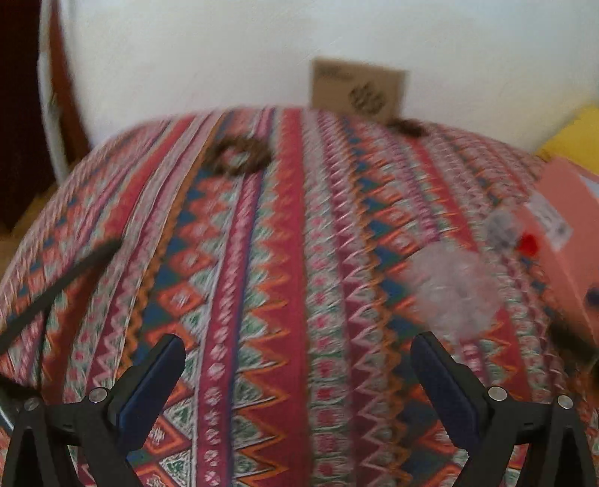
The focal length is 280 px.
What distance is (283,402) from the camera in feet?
0.57

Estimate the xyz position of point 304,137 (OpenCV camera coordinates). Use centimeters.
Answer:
(0.8, -17.9, 41.6)

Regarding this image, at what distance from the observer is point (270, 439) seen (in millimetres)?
156

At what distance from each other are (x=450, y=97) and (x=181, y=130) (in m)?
0.62

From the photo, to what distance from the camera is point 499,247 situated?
28.7 cm

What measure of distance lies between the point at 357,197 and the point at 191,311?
222mm

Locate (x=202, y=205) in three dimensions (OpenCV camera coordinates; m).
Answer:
(-0.109, -0.052, 0.300)

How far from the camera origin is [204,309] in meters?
0.22

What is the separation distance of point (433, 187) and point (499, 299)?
0.18m

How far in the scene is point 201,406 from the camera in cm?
16.7

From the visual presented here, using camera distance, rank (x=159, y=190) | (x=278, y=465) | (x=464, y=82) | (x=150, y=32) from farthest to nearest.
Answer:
(x=464, y=82), (x=150, y=32), (x=159, y=190), (x=278, y=465)

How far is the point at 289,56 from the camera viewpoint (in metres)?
0.50

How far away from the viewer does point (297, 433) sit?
0.525 ft

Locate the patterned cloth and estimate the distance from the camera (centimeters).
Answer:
[285,262], 25.6 centimeters

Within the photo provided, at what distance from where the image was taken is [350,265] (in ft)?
0.85

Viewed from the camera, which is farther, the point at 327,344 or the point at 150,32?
the point at 150,32

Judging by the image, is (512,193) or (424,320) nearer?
(424,320)

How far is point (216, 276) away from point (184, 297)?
0.04 m
